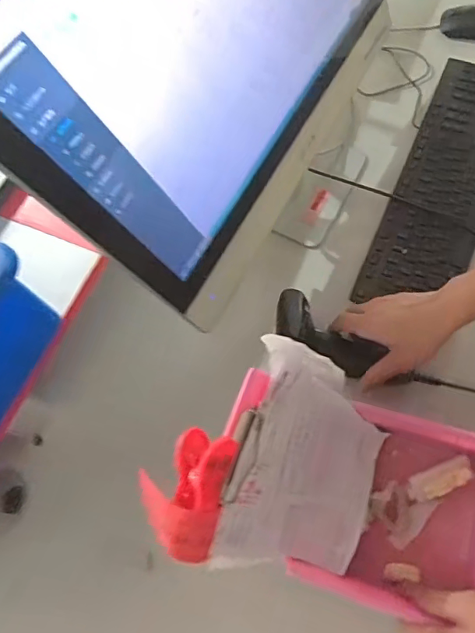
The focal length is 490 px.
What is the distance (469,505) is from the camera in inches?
19.25

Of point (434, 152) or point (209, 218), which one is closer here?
point (209, 218)

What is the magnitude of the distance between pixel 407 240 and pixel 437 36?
0.420 m

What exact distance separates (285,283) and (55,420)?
0.327 m

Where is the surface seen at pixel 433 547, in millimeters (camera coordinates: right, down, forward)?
(203, 234, 497)

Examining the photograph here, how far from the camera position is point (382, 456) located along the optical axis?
52.0 cm

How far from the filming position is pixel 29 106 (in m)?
0.354

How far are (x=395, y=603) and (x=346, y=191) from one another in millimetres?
481

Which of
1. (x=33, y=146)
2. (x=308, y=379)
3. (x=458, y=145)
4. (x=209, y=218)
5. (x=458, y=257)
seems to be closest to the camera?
(x=33, y=146)

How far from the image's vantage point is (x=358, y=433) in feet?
1.625

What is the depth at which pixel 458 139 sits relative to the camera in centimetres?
64.5

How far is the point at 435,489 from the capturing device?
0.468m

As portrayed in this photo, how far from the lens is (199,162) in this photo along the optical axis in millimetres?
473

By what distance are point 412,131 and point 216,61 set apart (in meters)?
0.377

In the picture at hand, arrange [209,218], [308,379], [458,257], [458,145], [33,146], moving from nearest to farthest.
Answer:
[33,146] → [308,379] → [209,218] → [458,257] → [458,145]

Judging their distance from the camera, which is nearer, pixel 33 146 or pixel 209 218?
pixel 33 146

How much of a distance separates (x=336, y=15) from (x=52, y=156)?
0.438m

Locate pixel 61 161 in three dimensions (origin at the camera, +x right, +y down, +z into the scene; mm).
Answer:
(-124, -116, 381)

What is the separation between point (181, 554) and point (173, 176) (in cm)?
30.5

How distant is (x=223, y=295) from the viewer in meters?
0.672

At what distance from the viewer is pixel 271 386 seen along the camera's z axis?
388mm

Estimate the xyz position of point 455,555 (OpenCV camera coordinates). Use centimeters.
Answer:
(22.0, 23.7, 48.3)
